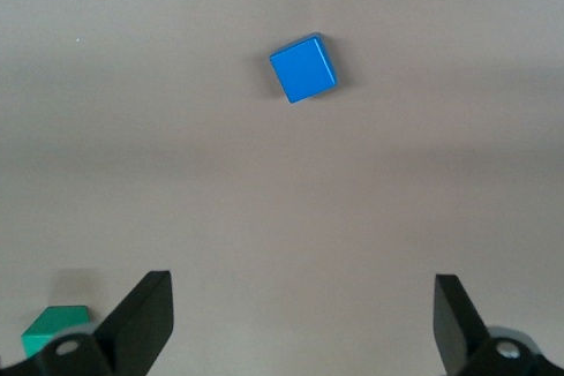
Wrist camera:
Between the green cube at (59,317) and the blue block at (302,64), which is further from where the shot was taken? The green cube
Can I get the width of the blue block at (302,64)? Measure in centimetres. 5.1 centimetres
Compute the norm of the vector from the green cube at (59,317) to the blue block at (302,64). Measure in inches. 17.0 inches
